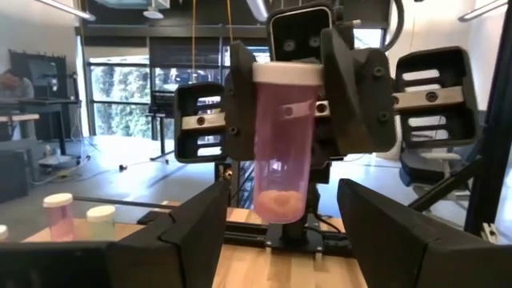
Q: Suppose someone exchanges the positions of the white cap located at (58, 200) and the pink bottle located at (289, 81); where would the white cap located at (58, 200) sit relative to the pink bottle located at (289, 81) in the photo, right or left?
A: Right
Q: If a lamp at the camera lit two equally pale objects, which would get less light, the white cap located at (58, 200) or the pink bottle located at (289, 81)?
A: The white cap
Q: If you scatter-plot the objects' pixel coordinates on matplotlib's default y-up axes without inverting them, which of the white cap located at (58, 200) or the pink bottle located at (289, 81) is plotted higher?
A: The white cap
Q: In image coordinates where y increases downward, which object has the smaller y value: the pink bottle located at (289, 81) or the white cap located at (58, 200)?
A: The pink bottle
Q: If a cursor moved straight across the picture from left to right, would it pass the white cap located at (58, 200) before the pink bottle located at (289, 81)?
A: Yes
